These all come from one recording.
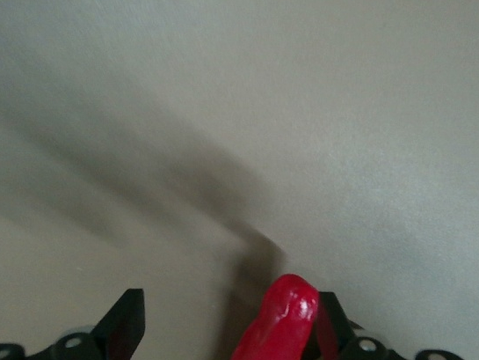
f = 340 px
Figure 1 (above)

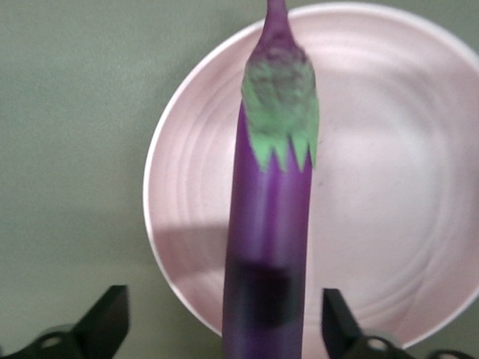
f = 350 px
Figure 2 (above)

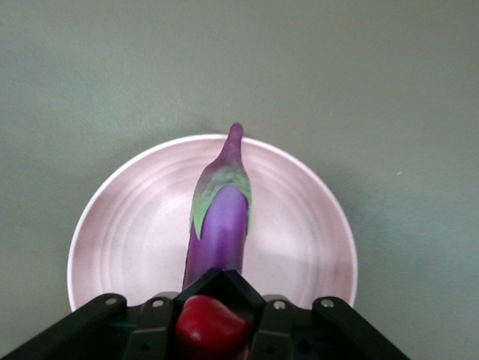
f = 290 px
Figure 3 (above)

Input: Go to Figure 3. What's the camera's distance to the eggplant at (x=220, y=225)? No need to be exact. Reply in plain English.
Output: It's 16 centimeters away.
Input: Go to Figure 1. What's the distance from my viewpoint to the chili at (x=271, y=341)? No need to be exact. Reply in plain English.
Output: Looks like 18 centimeters.
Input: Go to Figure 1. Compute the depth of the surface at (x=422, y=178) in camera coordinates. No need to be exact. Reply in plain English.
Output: Estimated at 20 centimeters.
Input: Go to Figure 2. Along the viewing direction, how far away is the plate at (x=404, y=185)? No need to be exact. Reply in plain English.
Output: Roughly 20 centimeters.
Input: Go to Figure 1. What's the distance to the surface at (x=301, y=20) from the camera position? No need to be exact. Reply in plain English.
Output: Depth: 18 centimeters.
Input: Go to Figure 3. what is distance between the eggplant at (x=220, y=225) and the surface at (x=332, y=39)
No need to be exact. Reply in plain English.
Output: About 16 centimeters apart.
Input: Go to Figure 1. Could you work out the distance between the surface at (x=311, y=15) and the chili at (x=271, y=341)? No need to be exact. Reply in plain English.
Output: roughly 18 centimeters
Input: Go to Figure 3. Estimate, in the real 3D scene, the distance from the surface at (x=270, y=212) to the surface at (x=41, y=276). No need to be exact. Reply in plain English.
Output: 18 centimeters or so.
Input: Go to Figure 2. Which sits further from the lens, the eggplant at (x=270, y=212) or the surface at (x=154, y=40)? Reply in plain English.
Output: The surface at (x=154, y=40) is further away.
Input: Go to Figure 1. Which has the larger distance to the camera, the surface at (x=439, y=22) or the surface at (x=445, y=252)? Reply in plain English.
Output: The surface at (x=445, y=252) is deeper.
